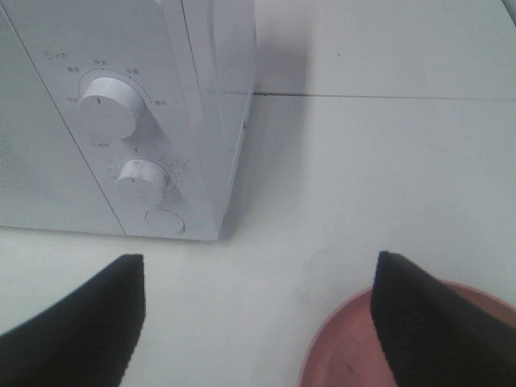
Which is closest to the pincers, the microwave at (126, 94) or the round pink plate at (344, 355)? The microwave is closer.
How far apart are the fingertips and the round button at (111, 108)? It measures 7.0 inches.
